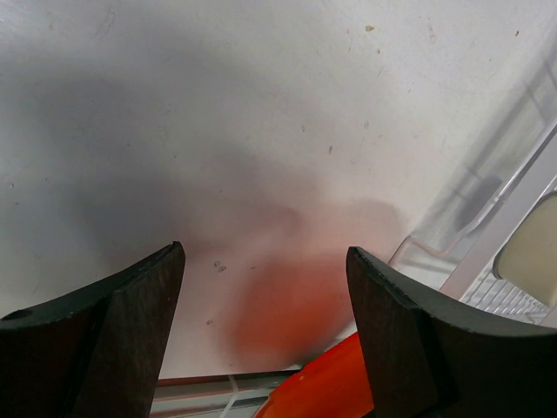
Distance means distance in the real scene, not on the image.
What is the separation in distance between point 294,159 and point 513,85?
0.176m

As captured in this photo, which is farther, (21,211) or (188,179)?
(188,179)

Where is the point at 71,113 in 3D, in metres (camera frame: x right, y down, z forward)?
(-0.068, -0.032, 0.111)

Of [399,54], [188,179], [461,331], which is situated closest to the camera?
[461,331]

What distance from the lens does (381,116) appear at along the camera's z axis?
182 mm

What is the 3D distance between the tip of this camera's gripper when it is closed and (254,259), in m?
0.041

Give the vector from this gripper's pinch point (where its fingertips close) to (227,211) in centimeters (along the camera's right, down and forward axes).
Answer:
(-1.8, -1.8, 1.3)

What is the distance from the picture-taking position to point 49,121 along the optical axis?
109 mm

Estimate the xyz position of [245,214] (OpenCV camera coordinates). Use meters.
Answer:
(-0.016, 0.002, 0.169)

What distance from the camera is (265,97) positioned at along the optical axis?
0.468ft

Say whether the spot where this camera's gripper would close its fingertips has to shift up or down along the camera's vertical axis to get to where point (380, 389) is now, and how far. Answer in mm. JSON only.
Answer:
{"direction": "down", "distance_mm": 35}

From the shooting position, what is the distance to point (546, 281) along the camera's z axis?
0.221 meters

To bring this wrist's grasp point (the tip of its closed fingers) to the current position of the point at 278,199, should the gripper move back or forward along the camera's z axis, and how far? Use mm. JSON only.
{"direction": "forward", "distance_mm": 26}

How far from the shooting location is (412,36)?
16.5 centimetres

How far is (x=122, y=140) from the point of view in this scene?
4.85 inches

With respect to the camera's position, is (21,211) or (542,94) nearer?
(21,211)

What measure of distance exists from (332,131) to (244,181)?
0.051m

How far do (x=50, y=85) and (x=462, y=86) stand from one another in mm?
211

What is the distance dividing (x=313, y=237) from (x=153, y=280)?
10.9 centimetres

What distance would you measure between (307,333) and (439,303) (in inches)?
7.37

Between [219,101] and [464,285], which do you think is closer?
[219,101]

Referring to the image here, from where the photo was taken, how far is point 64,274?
0.451 feet

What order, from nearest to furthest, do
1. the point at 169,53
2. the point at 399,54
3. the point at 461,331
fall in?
the point at 461,331 → the point at 169,53 → the point at 399,54

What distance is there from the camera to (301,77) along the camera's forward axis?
0.147 m

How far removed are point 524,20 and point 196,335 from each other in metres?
0.269

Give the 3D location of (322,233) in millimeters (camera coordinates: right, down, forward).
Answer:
(27, 14, 206)

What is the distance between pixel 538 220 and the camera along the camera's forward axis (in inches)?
8.97
